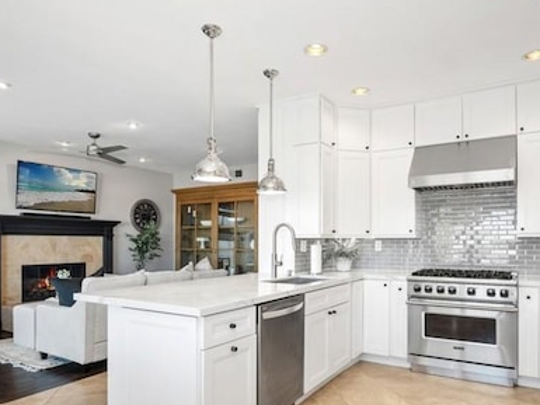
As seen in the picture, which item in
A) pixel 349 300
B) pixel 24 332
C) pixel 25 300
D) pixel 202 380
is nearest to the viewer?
pixel 202 380

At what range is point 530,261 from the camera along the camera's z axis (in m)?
3.68

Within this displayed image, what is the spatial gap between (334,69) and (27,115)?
363 centimetres

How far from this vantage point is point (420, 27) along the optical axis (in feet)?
9.02

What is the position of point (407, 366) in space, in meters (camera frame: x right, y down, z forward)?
(1.39, 1.66, 3.79)

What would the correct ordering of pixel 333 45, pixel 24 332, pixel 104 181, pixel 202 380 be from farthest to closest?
pixel 104 181, pixel 24 332, pixel 333 45, pixel 202 380

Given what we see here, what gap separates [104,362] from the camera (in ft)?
13.6

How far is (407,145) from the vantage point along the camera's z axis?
13.5 feet

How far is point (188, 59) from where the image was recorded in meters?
3.34

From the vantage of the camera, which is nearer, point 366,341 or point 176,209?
point 366,341

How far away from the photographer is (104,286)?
3640 mm

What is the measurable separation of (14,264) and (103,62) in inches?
159

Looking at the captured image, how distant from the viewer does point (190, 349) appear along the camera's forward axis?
2.02 metres

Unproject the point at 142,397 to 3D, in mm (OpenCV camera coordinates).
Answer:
(-718, 1111, 2208)

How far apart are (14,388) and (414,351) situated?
11.9ft

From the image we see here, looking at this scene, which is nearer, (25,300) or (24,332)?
(24,332)

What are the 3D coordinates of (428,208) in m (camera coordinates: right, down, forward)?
(1.74, 0.07, 4.25)

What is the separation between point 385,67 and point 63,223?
559 cm

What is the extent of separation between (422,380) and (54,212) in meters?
6.00

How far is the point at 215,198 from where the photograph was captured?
7886mm

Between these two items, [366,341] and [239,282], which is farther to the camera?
[366,341]

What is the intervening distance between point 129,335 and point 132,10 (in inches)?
79.0

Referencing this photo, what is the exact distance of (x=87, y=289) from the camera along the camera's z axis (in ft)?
11.4
